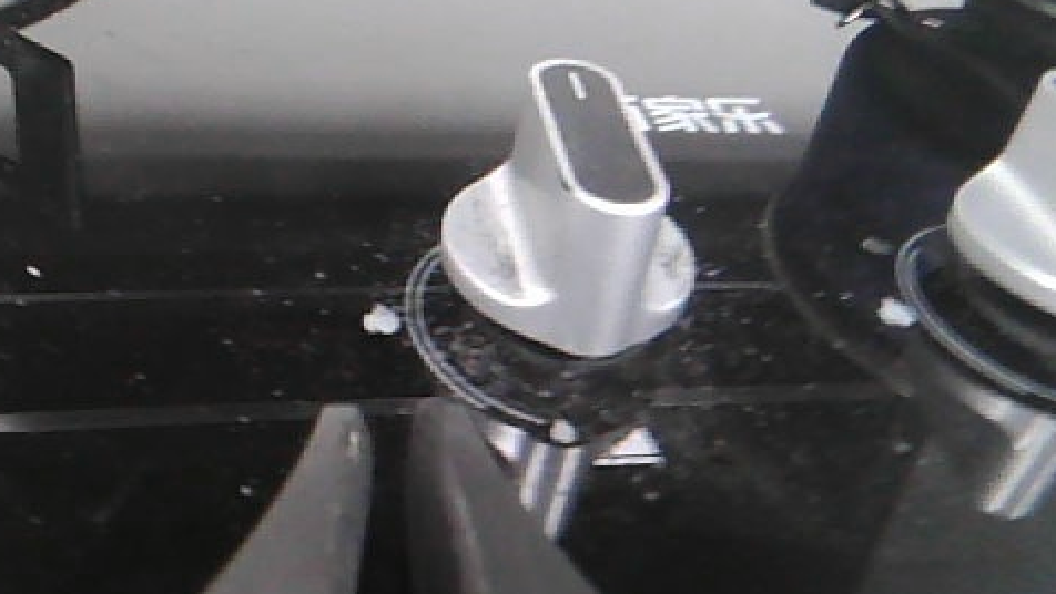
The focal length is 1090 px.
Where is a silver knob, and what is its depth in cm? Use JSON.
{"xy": [575, 244], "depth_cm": 16.5}
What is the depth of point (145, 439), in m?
0.165
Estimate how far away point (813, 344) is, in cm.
19.8
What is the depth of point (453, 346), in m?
0.187
